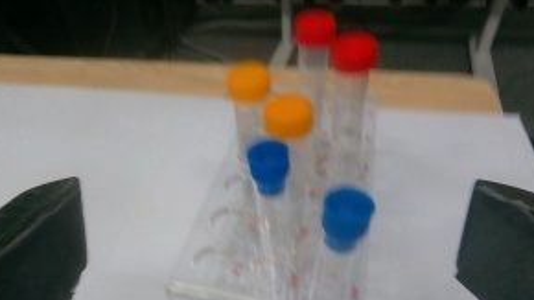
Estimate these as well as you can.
Is the red cap at (356, 48) lost if only the right half of the frame is kept?
no

If I add a logo on one half, which half makes it overlap the red cap at (356, 48), right or left?
right

